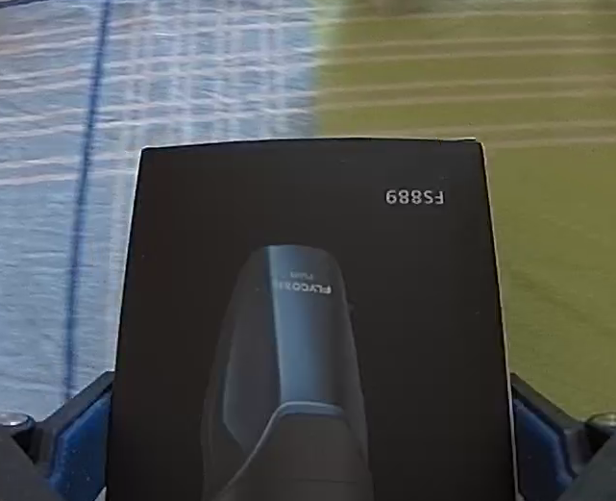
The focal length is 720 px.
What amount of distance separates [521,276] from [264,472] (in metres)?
0.10

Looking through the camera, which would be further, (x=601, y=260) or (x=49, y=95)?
(x=49, y=95)

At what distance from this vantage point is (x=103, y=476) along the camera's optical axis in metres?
0.12

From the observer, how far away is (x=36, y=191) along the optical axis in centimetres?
21.0

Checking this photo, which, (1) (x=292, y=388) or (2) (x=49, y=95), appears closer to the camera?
(1) (x=292, y=388)

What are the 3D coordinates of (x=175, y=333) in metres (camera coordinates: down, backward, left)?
(0.016, -0.136, 0.025)

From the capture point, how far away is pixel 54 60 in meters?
0.23

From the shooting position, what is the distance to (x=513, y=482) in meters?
0.12

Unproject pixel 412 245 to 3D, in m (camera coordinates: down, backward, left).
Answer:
(-0.001, -0.141, -0.021)

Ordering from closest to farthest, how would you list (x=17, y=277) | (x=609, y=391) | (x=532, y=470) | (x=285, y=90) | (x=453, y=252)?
(x=532, y=470)
(x=453, y=252)
(x=609, y=391)
(x=17, y=277)
(x=285, y=90)

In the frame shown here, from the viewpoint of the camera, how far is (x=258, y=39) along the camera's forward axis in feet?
0.75

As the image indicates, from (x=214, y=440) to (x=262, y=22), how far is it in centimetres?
15.2

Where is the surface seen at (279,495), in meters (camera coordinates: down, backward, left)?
(0.042, -0.117, 0.005)

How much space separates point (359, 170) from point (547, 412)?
0.06 m

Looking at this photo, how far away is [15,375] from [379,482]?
11.4cm

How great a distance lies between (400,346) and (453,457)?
0.02 meters

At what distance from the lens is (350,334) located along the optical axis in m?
0.13

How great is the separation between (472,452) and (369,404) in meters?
0.02

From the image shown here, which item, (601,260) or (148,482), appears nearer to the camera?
(148,482)

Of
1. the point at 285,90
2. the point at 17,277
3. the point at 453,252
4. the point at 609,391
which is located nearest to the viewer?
the point at 453,252

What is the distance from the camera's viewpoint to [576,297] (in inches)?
7.39

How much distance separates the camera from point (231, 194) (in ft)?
0.48

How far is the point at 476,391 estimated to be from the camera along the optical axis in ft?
0.42
